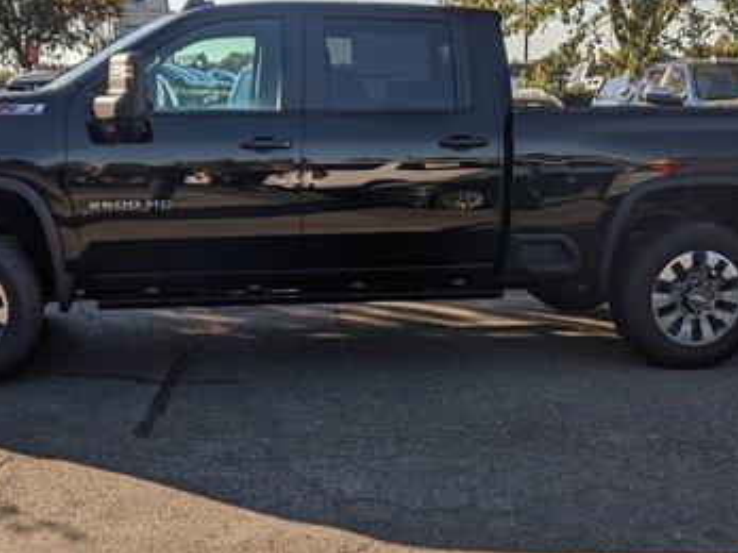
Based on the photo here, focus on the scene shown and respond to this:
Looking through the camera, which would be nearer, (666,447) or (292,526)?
(292,526)

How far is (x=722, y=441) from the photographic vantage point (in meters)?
4.89

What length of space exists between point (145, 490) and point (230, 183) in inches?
74.6

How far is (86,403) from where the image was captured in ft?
17.9

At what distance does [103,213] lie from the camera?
18.3ft

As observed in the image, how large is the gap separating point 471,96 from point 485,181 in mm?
477

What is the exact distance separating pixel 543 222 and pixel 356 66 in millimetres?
1330

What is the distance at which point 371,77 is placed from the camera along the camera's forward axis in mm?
5902

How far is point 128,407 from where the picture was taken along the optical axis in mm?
5399

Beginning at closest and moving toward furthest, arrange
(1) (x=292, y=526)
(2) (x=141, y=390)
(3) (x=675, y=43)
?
(1) (x=292, y=526) < (2) (x=141, y=390) < (3) (x=675, y=43)

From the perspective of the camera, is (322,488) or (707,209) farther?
(707,209)

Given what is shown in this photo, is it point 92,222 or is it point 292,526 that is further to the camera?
point 92,222

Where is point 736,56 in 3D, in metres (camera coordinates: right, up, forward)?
(5.76, 3.45, 17.04)

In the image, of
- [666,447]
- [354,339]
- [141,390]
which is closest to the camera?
[666,447]

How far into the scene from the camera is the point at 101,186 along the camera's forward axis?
556cm

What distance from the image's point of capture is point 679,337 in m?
6.08

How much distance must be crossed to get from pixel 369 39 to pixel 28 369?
265 centimetres

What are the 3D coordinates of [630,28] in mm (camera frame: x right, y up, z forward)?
(4159, 3942, 17281)

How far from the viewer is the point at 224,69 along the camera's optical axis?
5769 millimetres

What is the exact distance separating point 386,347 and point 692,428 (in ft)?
6.95

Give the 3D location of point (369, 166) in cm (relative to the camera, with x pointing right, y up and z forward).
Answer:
(0, 58, 577)

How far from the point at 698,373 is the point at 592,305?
3.98 feet

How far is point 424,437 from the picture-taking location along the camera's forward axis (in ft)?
16.2
